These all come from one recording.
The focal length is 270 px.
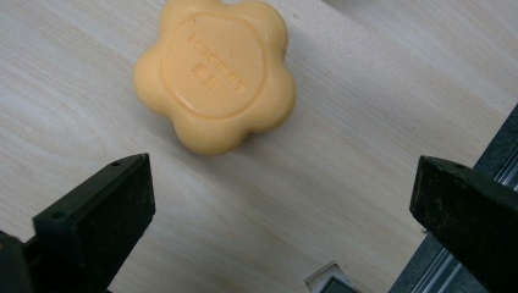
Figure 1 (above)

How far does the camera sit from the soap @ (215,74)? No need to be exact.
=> About 0.10 meters
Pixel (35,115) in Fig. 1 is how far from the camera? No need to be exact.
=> About 0.13 meters
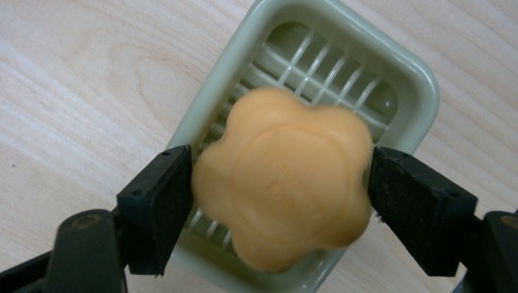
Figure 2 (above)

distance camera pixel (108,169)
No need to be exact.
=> About 0.14 meters
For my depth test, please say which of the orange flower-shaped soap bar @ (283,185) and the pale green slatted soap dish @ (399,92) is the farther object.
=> The pale green slatted soap dish
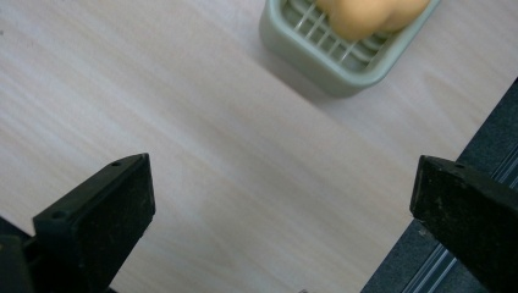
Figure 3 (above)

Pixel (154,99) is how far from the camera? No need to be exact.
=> About 0.18 meters
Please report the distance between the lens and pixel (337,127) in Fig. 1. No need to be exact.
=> About 0.14 meters
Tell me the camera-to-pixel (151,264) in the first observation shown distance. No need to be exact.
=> About 0.14 meters
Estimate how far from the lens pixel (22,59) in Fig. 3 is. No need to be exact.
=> About 0.18 meters
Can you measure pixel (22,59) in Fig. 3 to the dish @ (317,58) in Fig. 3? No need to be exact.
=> About 0.19 meters
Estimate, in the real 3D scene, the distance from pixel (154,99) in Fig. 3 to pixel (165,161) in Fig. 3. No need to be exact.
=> About 0.04 meters
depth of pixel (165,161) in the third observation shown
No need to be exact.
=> About 0.18 meters
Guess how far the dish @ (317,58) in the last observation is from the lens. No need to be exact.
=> About 0.16 meters
